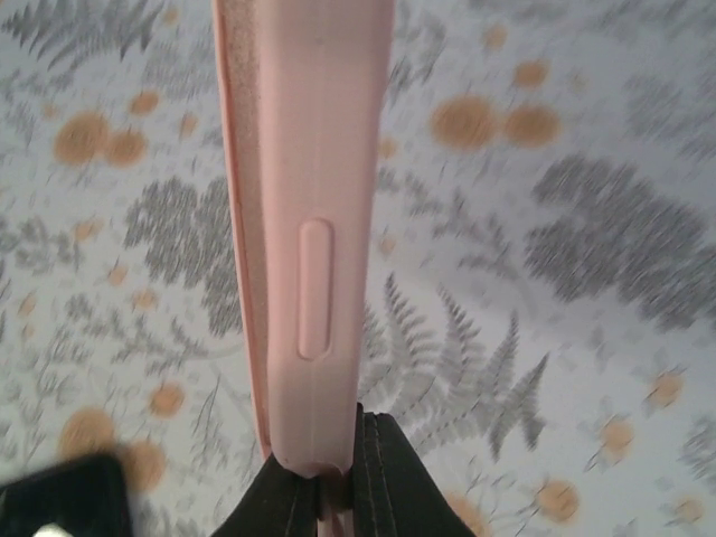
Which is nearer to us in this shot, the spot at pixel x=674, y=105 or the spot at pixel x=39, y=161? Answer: the spot at pixel x=674, y=105
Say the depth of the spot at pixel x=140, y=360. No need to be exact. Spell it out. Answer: two hundred ninety-one millimetres
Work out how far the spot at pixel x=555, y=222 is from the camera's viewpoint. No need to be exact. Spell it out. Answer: two hundred eighty millimetres
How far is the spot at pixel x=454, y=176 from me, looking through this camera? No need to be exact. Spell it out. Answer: two hundred ninety-eight millimetres
